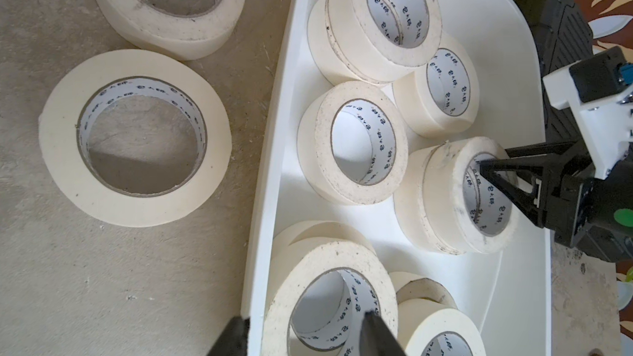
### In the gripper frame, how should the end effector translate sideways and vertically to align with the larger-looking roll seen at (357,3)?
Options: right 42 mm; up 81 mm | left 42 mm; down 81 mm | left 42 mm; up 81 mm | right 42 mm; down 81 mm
right 42 mm; up 81 mm

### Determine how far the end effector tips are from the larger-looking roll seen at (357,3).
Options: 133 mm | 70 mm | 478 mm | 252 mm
252 mm

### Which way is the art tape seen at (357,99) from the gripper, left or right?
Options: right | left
right

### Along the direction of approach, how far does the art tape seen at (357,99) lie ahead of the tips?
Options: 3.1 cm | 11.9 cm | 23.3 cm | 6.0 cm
23.3 cm

